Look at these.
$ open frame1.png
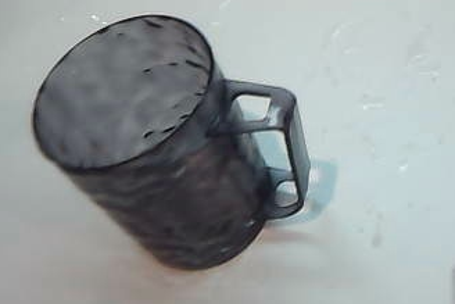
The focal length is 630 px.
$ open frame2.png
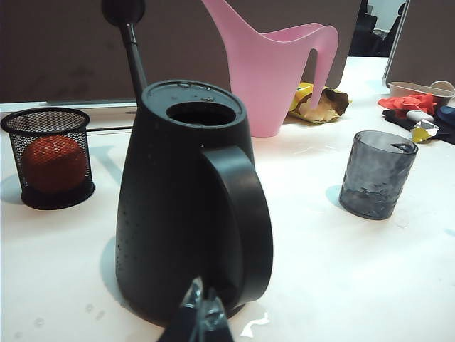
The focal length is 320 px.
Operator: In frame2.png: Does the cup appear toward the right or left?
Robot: right
